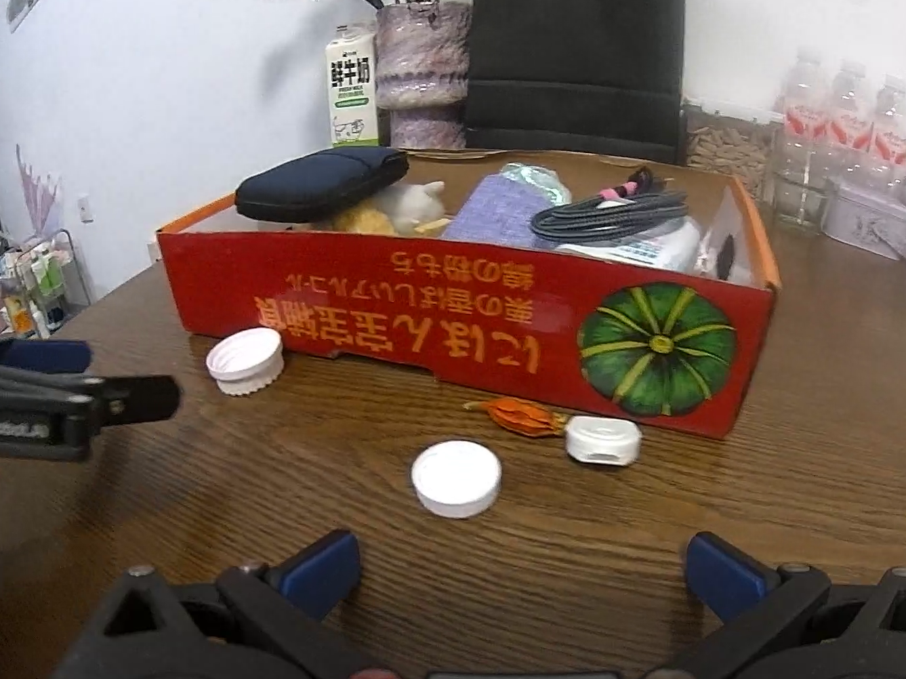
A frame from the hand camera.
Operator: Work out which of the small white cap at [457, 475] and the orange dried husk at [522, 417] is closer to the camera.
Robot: The small white cap
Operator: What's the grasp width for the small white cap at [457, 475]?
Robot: Approximately 0.031 m
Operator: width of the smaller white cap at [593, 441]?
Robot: Approximately 0.028 m
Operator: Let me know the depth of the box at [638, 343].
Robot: Approximately 0.189 m
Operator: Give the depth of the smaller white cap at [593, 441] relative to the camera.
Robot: Approximately 0.185 m
